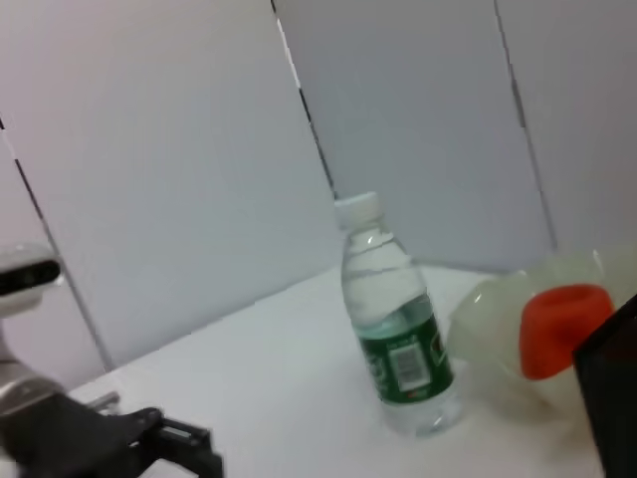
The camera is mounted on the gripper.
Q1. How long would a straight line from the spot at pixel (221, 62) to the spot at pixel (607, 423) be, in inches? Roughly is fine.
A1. 29 inches

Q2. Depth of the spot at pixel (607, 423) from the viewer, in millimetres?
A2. 263 millimetres

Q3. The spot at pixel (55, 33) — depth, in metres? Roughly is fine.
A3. 0.78 metres

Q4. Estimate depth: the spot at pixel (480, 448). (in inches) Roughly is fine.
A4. 16 inches

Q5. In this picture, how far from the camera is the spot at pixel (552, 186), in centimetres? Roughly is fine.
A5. 59 centimetres

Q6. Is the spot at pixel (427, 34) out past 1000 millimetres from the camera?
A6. No

